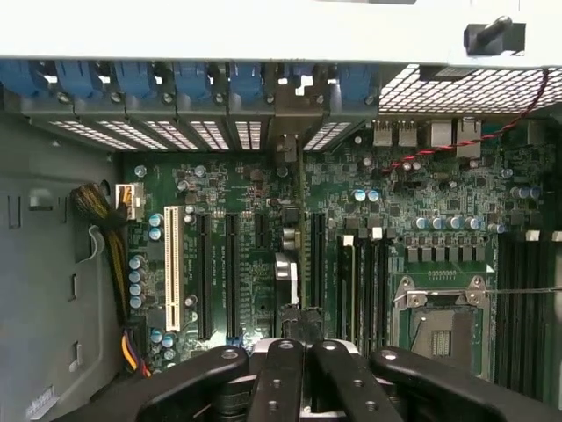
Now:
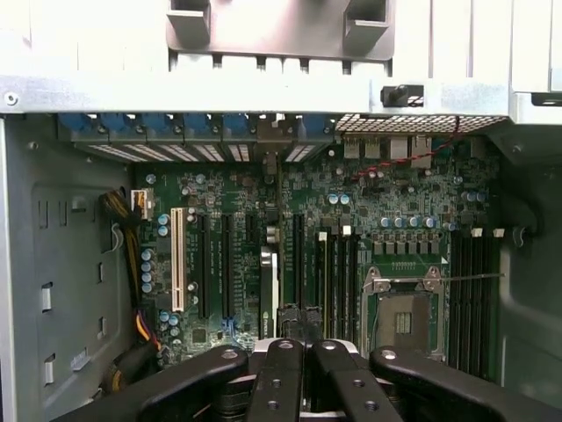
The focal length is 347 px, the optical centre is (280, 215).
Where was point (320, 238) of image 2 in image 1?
[346, 243]
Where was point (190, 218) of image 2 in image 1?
[187, 218]
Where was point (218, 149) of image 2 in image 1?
[222, 128]
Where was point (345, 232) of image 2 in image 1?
[375, 235]
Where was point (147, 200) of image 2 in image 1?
[136, 196]
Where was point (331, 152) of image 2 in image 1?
[358, 139]
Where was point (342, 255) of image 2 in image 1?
[370, 262]
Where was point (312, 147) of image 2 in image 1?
[345, 125]
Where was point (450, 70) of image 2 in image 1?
hidden
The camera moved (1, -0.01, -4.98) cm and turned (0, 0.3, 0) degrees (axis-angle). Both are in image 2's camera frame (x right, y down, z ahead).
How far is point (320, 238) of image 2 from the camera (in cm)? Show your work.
Match in image 1: (346, 243)
Lens distortion: small
Without the rotation = (346, 243) rotated by (0, -0.3, 0) degrees = (344, 243)
Parallax in x = 344 - 320 = 24 px
Pixels from centre = 344 - 280 = 64 px
Depth = (focal length * move right - pixels from centre * move ahead) / parallax = (347 * 1 - 64 * (-4.98)) / 24 = (347 - (-318.72)) / 24 = 665.72 / 24 = 27.7 cm
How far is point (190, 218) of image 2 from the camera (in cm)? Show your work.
Match in image 1: (187, 218)
Lens distortion: small
Without the rotation = (187, 218) rotated by (0, -0.3, 0) degrees = (185, 218)
Parallax in x = 185 - 190 = -5 px, too small to triangulate
Depth: about 28.7 cm
